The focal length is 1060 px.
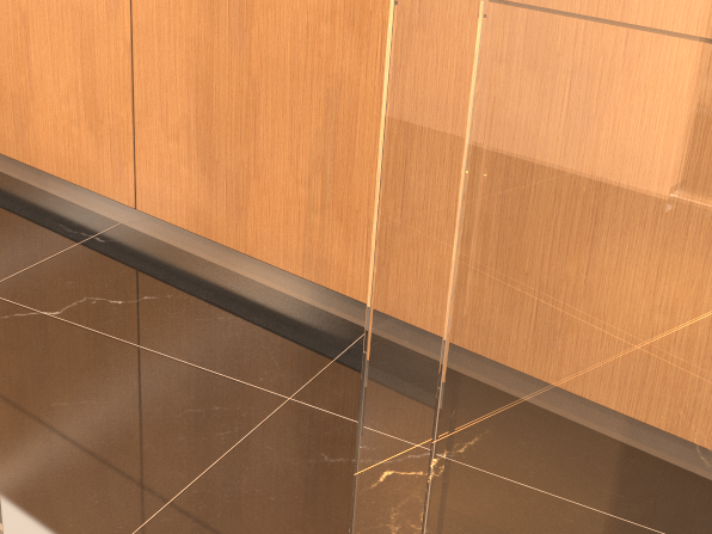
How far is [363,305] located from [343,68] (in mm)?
644

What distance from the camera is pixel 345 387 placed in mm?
2571

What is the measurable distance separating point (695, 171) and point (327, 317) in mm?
2145

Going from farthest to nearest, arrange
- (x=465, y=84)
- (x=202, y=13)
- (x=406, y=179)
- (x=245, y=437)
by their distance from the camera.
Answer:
(x=202, y=13), (x=245, y=437), (x=406, y=179), (x=465, y=84)

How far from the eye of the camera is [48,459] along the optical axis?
2228 mm

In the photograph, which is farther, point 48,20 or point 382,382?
point 48,20

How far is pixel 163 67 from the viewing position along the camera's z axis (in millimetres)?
2978

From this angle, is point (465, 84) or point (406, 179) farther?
point (406, 179)

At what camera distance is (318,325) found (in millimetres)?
2853

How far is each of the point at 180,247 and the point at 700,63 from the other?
8.55ft

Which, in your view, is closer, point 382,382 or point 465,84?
point 465,84

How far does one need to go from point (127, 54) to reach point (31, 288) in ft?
2.39

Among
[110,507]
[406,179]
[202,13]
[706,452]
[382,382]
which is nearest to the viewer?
[706,452]

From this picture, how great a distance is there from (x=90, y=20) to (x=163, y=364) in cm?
114

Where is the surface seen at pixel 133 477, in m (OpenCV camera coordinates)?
(-0.46, 0.44, 2.19)

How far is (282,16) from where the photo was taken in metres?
2.65

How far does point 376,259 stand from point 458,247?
13 centimetres

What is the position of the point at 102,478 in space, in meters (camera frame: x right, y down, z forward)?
(-0.52, 0.44, 2.18)

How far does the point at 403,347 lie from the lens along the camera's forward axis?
1.07 meters

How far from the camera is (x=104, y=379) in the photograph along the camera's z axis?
2.53 m

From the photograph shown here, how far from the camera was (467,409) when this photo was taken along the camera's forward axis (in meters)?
1.00

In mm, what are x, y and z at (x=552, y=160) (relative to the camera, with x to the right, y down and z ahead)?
(159, -86, 864)

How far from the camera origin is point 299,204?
280cm
